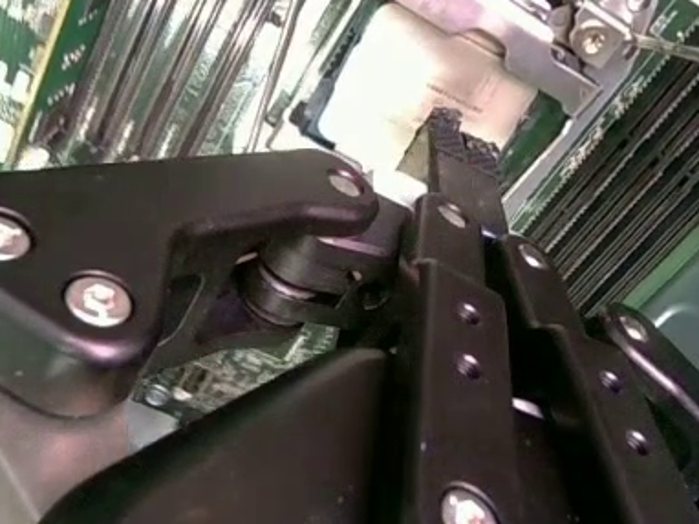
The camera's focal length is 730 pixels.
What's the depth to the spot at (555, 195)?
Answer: 19.2cm.
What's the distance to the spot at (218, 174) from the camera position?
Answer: 10.0cm.
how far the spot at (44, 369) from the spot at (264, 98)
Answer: 12.3cm.
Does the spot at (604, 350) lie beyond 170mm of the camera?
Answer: No.
